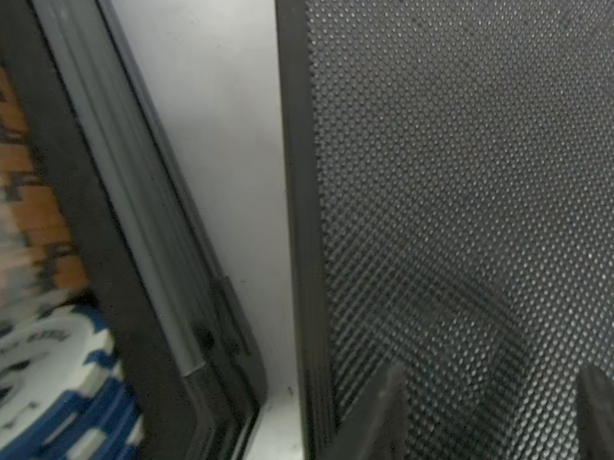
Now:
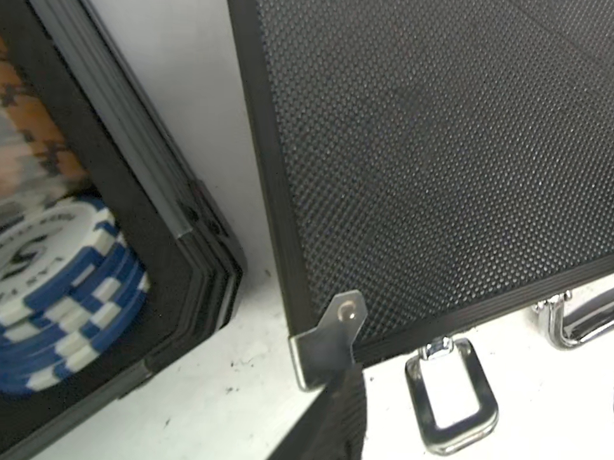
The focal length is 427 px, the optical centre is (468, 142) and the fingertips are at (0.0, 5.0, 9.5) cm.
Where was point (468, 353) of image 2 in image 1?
out of view
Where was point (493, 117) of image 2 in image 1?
[581, 234]
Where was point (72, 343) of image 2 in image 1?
out of view
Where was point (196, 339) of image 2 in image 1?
out of view
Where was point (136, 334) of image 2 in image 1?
out of view
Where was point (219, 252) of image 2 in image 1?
[234, 388]
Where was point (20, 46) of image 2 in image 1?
[41, 124]
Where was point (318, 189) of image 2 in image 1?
[363, 323]
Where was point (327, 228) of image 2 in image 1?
[370, 377]
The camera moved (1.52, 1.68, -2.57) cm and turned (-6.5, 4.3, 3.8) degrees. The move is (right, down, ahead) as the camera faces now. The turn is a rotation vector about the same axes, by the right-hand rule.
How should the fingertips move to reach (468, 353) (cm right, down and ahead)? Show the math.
Same point in image 1: out of view, so can't triangulate
Depth by eye ≈ 16.7 cm
Right of the camera ≈ 0.0 cm
Down from the camera ≈ 7.7 cm
Offset = (right, down, depth) - fingertips = (0.0, 7.7, 16.7) - (0.0, 5.0, 9.5) = (0.0, 2.7, 7.2) cm
Would the fingertips close on that exact spot? no
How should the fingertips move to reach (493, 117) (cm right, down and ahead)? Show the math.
Same point in image 1: (581, 234)
Lens distortion: small, but non-square pixels can throw off triangulation
Depth by eye ≈ 15.1 cm
Right of the camera = (x - centre x) × depth / focal length = (493 - 468) × 15.1 / 427 = 0.9 cm
Down from the camera = (y - centre y) × depth / focal length = (117 - 142) × 15.1 / 427 = -0.9 cm
Offset = (right, down, depth) - fingertips = (0.9, -0.9, 15.1) - (0.0, 5.0, 9.5) = (0.9, -5.9, 5.6) cm
Would the fingertips close on that exact spot? no
